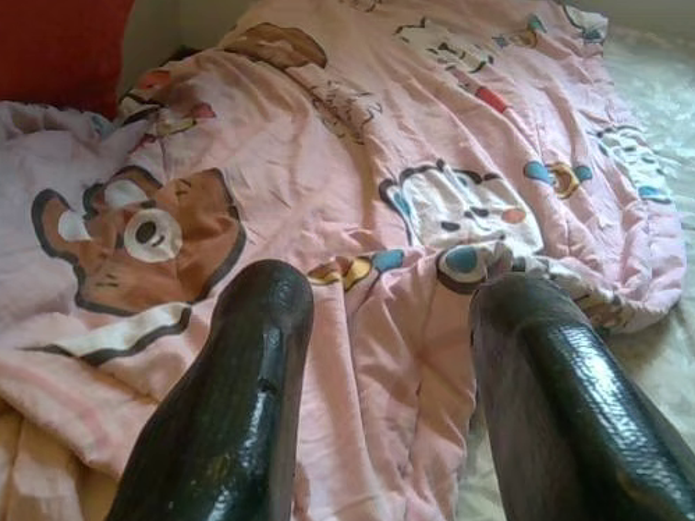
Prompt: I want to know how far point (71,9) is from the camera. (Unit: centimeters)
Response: 56.9 cm

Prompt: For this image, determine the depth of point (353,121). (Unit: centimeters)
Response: 70.5 cm

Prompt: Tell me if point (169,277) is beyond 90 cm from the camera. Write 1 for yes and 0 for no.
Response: 0

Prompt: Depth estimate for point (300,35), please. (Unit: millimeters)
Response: 909 mm

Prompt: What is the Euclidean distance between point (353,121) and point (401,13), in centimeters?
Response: 47.9 cm

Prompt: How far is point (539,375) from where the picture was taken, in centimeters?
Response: 6.9 cm

